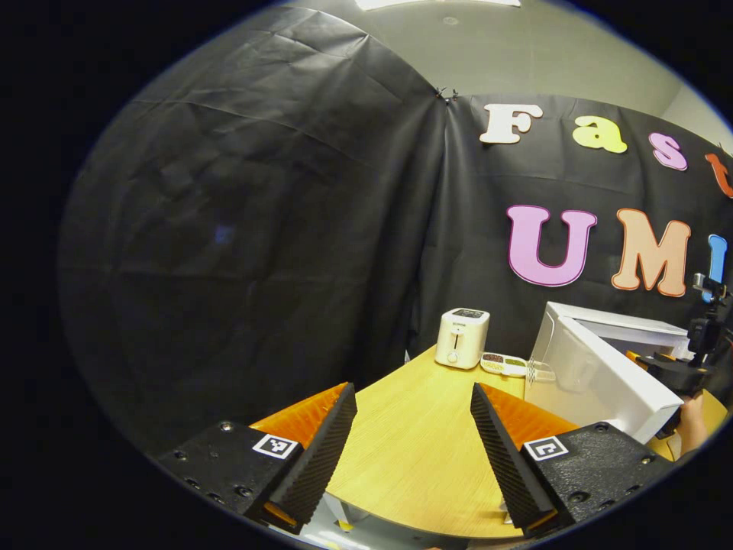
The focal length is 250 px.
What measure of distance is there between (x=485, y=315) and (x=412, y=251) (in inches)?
13.04

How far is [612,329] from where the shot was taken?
246 millimetres

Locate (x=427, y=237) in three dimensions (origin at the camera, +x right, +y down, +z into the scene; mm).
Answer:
(218, -153, 849)

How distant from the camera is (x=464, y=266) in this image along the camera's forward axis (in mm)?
801

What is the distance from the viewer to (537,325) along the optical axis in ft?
2.056

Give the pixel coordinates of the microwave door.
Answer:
(591, 373)

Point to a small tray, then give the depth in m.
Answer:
[505,363], 0.574 m

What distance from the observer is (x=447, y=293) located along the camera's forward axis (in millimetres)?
826

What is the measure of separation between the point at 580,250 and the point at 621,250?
0.155m

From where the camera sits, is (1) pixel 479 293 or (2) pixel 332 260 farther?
(1) pixel 479 293

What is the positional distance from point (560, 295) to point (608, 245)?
25.3cm

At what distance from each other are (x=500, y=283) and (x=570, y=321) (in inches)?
18.25

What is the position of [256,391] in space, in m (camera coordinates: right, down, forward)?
(-0.258, 0.282, 0.445)

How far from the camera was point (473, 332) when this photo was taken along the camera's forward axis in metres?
0.540

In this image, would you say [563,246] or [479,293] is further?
[479,293]

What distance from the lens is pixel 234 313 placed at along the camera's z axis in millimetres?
422

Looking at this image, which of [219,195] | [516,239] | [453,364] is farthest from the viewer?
[516,239]

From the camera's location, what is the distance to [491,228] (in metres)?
0.747

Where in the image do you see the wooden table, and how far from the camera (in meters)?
(416,451), 0.259 meters

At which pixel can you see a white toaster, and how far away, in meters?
(461,337), 0.549 meters

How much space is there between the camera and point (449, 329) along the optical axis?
566mm
